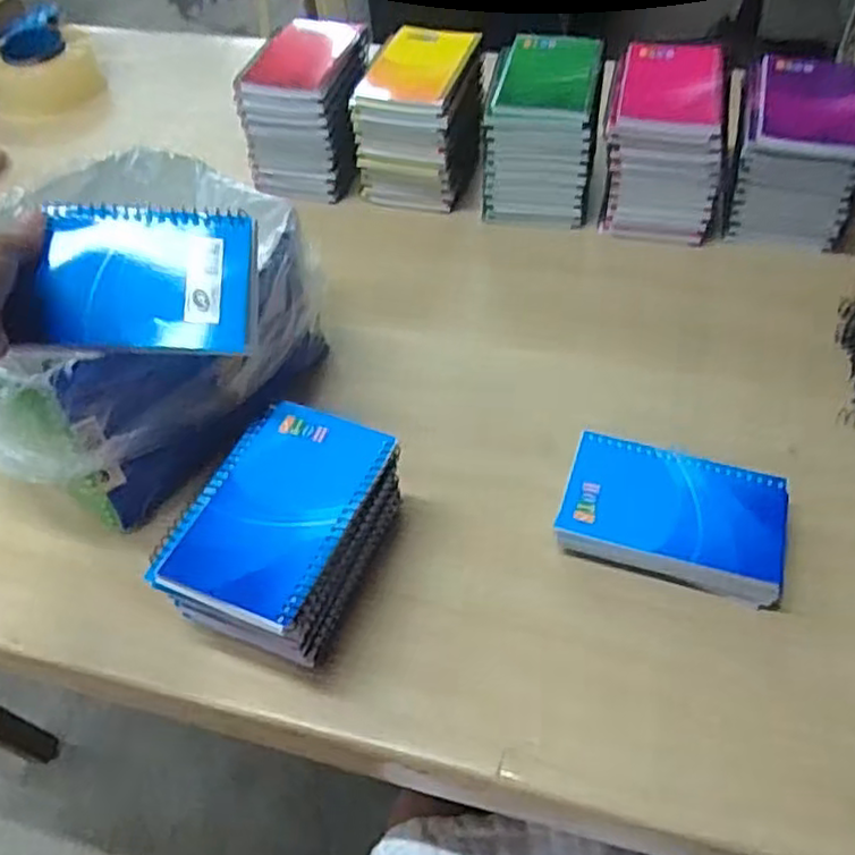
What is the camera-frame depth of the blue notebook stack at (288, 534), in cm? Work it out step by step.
Edge pixels: (337, 416), (226, 636)
Actual size across the view ≈ 14.6 cm
Size in the image = √((337 − 226)² + (636 − 416)²) = 246 px
Focal length ≈ 750 px
Depth = focal length × actual size ÷ size in the image = 750 × 14.6 ÷ 246 = 44.5 cm
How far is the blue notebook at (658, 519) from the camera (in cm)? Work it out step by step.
Edge pixels: (565, 483), (786, 548)
Actual size across the view ≈ 14.3 cm
Size in the image = √((786 − 565)² + (548 − 483)²) = 230 px
Depth = focal length × actual size ÷ size in the image = 750 × 14.3 ÷ 230 = 46.6 cm
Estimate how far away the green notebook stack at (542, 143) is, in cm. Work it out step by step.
Edge pixels: (548, 34), (529, 222)
Actual size across the view ≈ 17.6 cm
Size in the image = √((548 − 529)² + (222 − 34)²) = 189 px
Depth = focal length × actual size ÷ size in the image = 750 × 17.6 ÷ 189 = 69.8 cm
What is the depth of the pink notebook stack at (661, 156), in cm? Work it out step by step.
Edge pixels: (673, 43), (659, 240)
Actual size across the view ≈ 17.6 cm
Size in the image = √((673 − 659)² + (240 − 43)²) = 197 px
Depth = focal length × actual size ÷ size in the image = 750 × 17.6 ÷ 197 = 67.0 cm
